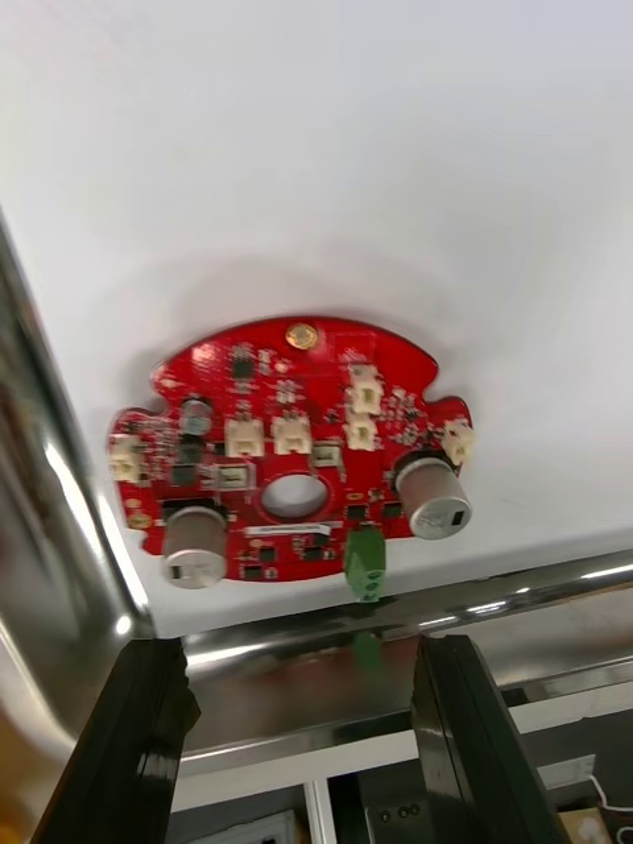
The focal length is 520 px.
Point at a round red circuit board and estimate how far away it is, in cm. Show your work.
Location: (293, 455)
Edges: (107, 441), (460, 469)
Apparent size = √((460 − 107)² + (469 − 441)²) = 354 px
True size ≈ 9.1 cm
Depth = focal length × true size / apparent size = 520 × 9.1 / 354 = 13.4 cm
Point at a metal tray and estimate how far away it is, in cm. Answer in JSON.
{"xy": [396, 617], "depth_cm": 17.0}
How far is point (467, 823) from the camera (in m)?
0.07
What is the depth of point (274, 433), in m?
0.12
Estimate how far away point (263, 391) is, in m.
0.12
